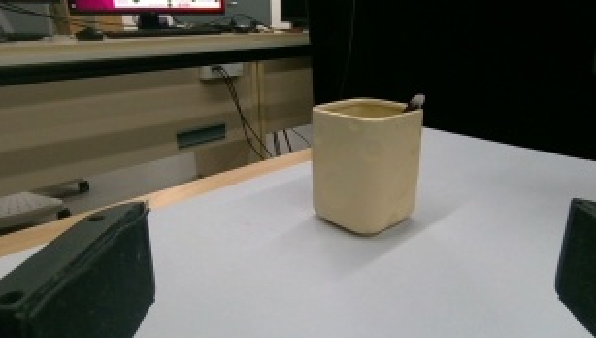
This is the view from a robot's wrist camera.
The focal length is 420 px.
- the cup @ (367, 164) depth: 35.0 cm.
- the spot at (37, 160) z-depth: 130.4 cm.
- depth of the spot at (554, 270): 31.9 cm.
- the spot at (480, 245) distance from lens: 36.2 cm.
